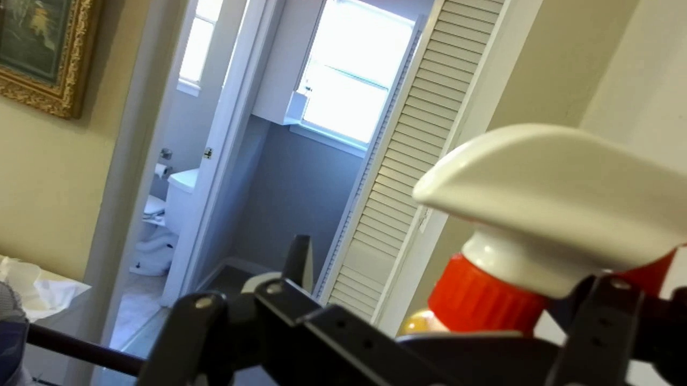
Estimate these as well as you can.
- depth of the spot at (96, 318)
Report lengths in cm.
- 128.1 cm
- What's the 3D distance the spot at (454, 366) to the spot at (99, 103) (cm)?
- 116.2 cm
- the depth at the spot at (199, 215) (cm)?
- 223.7 cm
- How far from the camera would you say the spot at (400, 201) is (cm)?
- 149.4 cm
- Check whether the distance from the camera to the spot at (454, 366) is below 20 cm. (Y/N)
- Y
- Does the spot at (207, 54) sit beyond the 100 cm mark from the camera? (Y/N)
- Y
